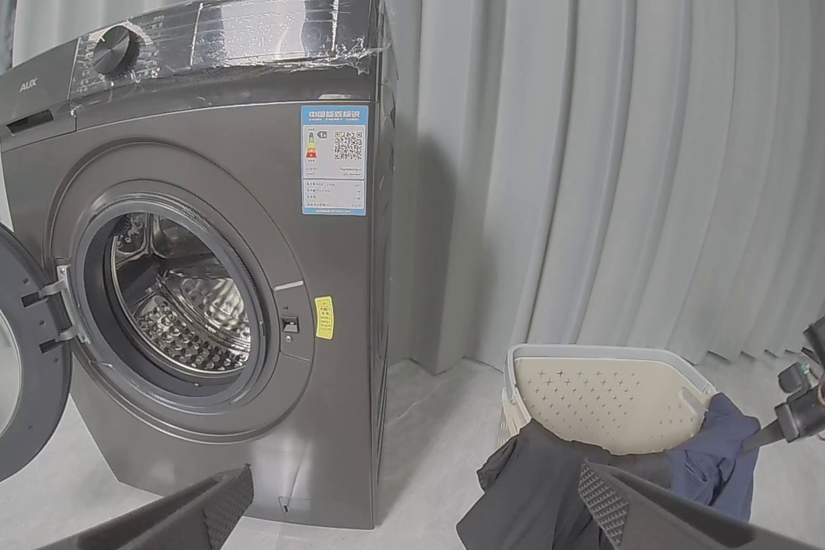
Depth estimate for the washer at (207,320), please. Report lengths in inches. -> Maybe 28.0 inches.
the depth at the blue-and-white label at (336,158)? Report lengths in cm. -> Close to 33.6 centimeters.
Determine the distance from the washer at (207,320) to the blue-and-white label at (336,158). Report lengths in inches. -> That's roughly 22.2 inches.
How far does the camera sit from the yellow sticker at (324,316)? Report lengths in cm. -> It's about 40.6 centimeters away.
